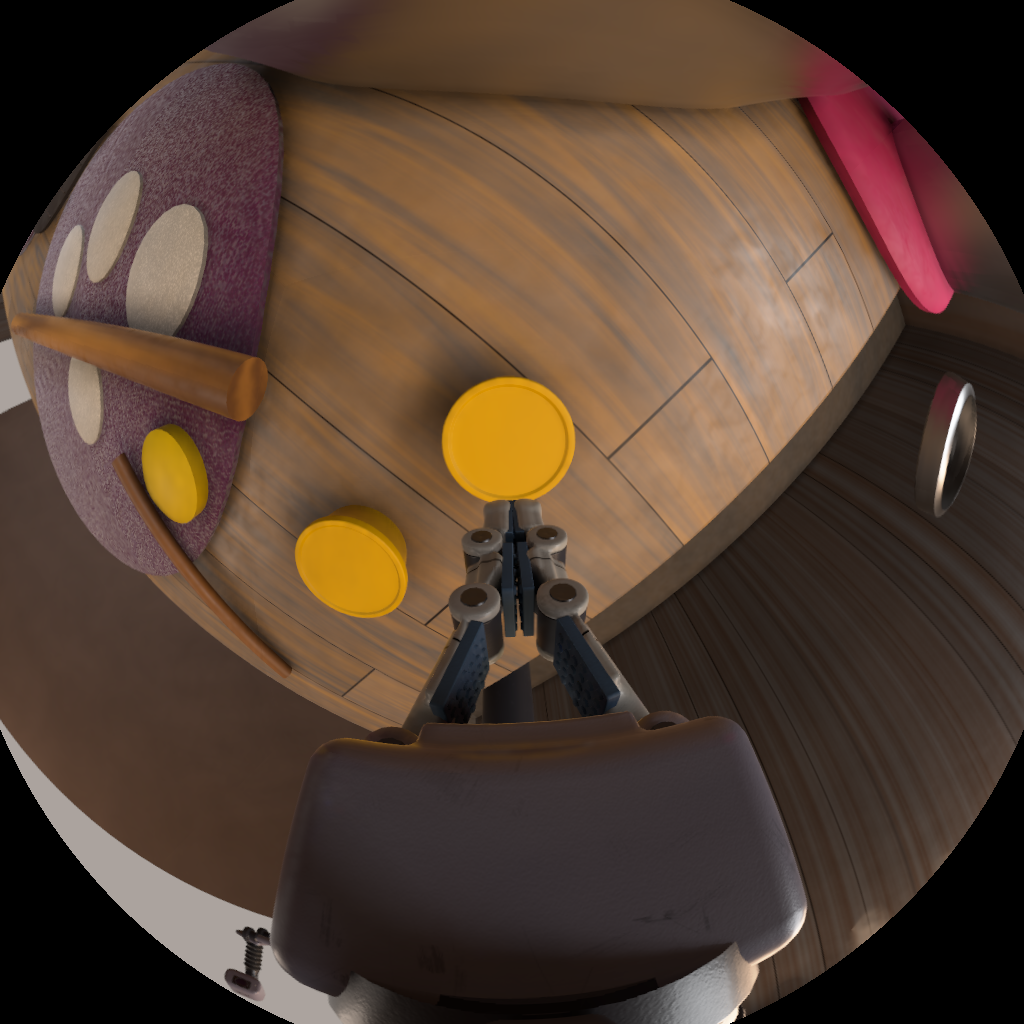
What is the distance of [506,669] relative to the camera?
16.73 inches

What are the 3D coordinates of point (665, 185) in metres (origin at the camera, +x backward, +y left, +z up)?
(-0.167, -0.132, 0.281)

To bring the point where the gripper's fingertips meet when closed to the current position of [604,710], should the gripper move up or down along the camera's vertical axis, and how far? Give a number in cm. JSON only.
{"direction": "down", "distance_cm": 3.3}

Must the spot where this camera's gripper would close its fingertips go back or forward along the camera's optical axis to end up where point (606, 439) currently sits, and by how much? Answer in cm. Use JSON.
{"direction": "forward", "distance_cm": 14.1}

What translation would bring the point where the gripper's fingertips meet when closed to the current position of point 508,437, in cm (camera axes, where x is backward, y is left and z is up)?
(-8.9, 0.3, 6.4)

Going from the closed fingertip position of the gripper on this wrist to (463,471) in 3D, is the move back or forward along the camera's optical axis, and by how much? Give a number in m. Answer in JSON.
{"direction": "forward", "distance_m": 0.100}

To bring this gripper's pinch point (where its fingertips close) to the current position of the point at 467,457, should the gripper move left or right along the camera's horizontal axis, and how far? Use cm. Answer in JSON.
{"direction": "left", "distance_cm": 3.2}

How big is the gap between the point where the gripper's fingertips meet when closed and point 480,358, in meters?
0.172

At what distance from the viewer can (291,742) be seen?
1.404 m

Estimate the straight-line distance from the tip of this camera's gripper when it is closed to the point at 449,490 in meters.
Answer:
0.172

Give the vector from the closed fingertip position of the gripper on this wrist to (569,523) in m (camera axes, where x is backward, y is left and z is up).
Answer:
(-0.179, -0.054, 0.001)

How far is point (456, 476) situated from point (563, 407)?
90mm

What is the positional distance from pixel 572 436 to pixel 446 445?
0.290ft

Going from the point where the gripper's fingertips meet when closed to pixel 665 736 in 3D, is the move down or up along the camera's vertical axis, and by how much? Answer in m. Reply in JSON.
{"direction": "down", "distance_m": 0.024}

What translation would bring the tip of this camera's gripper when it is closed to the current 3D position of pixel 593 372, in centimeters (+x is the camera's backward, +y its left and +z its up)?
(-11.4, -6.6, 12.6)

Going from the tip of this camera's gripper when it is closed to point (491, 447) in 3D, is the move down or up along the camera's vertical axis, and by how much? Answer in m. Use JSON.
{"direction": "up", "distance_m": 0.057}

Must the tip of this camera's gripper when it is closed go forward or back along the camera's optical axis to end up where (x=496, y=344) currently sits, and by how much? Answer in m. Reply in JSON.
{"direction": "forward", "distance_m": 0.101}

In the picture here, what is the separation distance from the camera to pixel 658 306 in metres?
0.225

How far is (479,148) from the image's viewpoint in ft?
0.507

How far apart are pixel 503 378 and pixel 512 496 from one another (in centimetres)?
8.7
